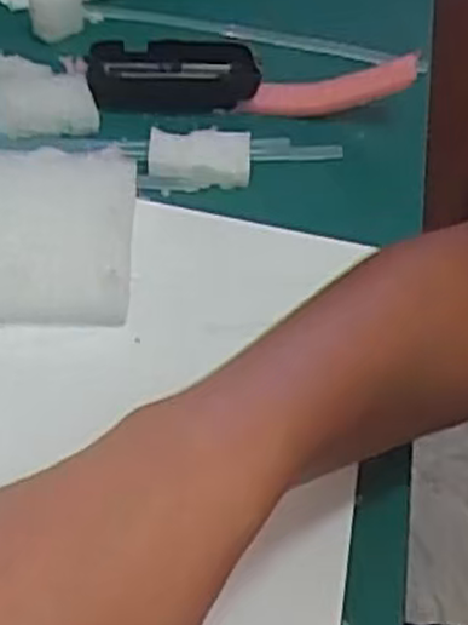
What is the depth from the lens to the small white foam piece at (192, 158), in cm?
54.9
